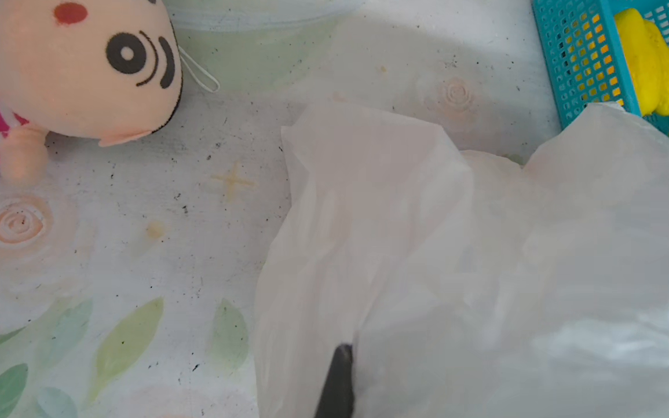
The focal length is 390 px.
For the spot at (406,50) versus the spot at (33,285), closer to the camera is the spot at (33,285).
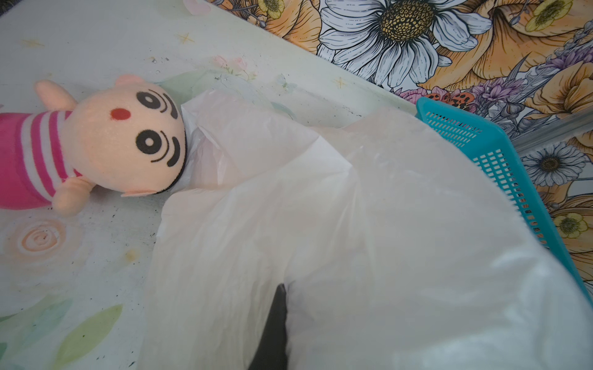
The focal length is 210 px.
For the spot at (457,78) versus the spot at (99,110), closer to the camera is the spot at (99,110).
